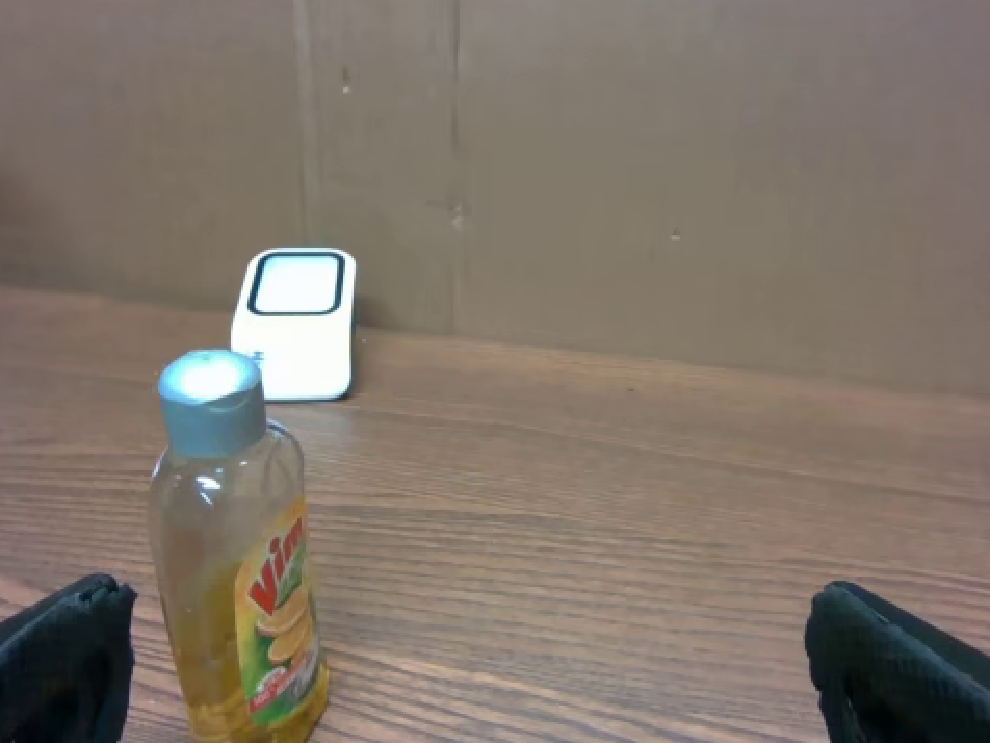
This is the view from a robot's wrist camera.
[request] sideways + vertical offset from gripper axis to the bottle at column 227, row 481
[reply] Left: 8.3 centimetres, down: 5.1 centimetres.
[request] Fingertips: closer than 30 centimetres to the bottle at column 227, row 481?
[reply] Yes.
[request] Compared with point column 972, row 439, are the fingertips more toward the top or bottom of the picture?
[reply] Bottom.
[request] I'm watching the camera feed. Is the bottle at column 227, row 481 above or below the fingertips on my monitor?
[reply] Above.
